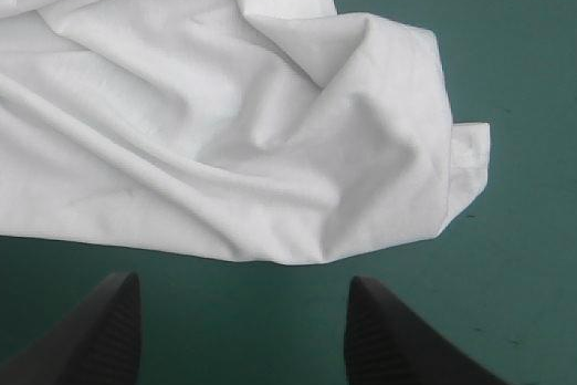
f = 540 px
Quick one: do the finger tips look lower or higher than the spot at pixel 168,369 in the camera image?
Higher.
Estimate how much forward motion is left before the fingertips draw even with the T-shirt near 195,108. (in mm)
165 millimeters.
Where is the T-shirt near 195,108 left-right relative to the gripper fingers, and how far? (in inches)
Left by 0.9 inches.
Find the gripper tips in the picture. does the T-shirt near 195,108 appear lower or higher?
Higher.
